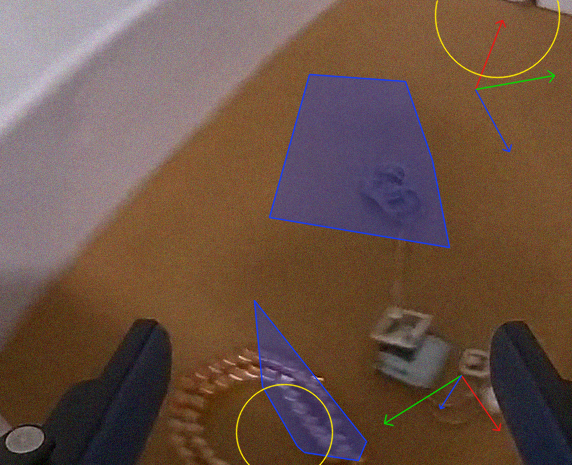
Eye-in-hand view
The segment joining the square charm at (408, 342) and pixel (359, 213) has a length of 7.8 cm.
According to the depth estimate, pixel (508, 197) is 26.0 cm from the camera.
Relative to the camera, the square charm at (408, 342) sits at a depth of 21.7 cm.
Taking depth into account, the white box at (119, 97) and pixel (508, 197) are 20.5 cm apart.
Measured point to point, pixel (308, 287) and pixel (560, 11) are 29.6 cm apart.
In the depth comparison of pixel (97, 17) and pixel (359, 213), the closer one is pixel (359, 213).
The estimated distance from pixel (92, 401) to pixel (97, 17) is 53.1 cm.
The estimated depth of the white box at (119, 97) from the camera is 26.8 cm.
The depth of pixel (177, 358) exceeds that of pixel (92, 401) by 15.4 cm.
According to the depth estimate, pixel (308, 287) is 25.0 cm from the camera.
